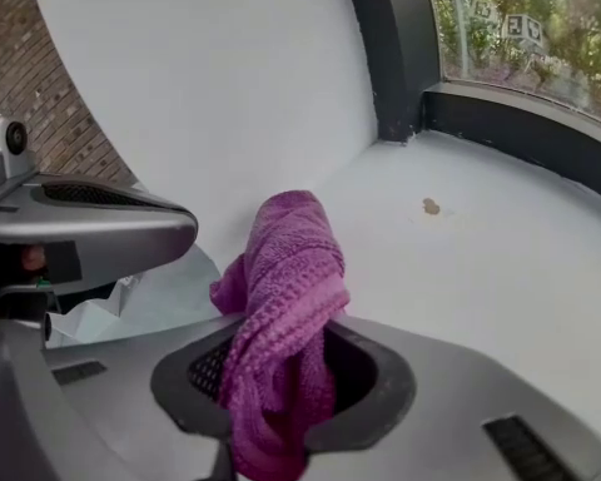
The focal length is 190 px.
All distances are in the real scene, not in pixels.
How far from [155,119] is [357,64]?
0.195 meters

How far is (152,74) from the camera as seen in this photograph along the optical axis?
7.0cm

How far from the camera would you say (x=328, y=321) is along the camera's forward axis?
0.089 metres

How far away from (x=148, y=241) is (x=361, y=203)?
15.9 cm

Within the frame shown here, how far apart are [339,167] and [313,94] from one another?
8.5cm

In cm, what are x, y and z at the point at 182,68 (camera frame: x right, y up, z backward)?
(-7.6, 10.9, -7.8)

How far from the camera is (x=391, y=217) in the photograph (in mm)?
146

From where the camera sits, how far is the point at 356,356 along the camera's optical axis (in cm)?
7.0

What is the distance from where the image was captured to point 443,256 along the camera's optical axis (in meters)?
0.114

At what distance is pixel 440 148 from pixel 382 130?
71mm

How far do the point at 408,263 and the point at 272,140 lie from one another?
14.2cm

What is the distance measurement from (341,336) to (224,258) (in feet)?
0.447

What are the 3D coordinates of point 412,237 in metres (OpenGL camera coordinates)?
(0.083, 0.001, -0.130)

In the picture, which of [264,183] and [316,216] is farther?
[264,183]

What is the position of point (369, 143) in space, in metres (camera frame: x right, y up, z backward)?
(0.089, 0.120, -0.212)

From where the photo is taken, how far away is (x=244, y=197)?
158 millimetres

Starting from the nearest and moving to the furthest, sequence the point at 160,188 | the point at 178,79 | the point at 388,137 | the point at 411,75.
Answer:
the point at 178,79, the point at 160,188, the point at 411,75, the point at 388,137

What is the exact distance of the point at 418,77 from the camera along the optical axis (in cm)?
14.3

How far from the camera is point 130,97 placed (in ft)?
0.231

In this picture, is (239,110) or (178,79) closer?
(178,79)

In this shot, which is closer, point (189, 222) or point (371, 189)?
point (189, 222)

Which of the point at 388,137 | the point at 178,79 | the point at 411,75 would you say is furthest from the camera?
the point at 388,137

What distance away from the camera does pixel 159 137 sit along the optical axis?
95 mm
